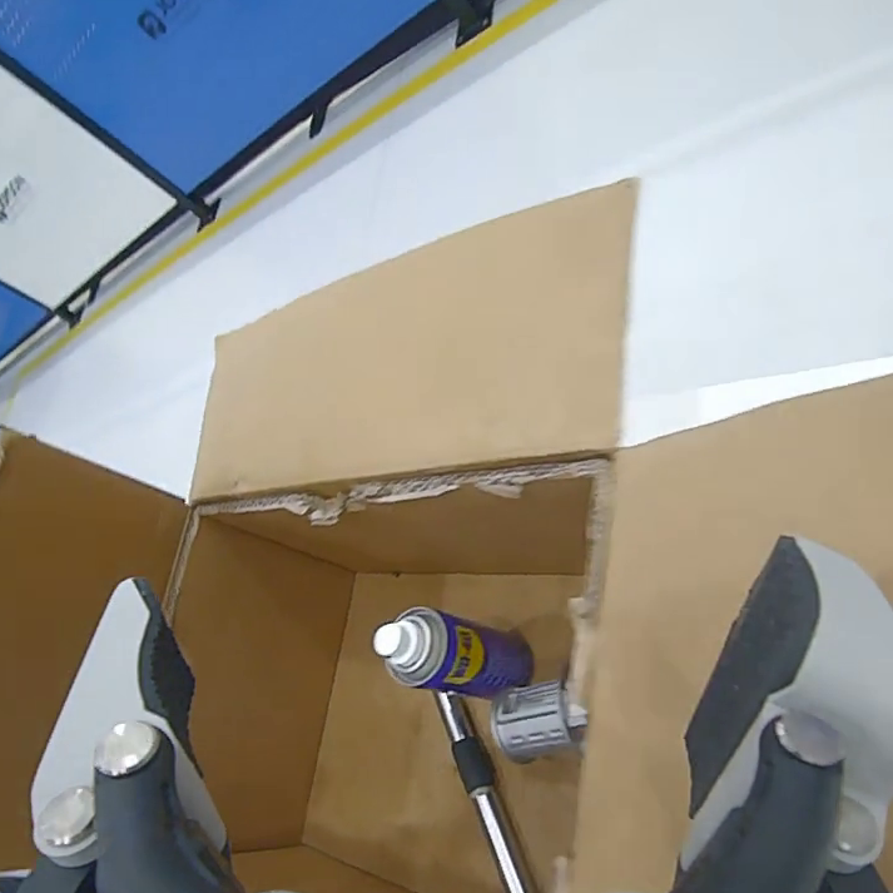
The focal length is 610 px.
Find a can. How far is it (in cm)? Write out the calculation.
Position in the image: (427, 649)
Endpoints: (447, 690), (458, 617)
Span in the image = sqrt((458 - 447)^2 + (690 - 617)^2) = 74 px
Actual span: about 3.9 cm
Depth = focal length * actual span / span in the image = 610 * 3.9 / 74 = 32.1 cm
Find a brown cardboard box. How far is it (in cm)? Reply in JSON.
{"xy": [416, 433], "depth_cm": 29.2}
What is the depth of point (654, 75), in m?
1.362
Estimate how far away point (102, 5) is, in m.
1.750
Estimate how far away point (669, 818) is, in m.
0.170
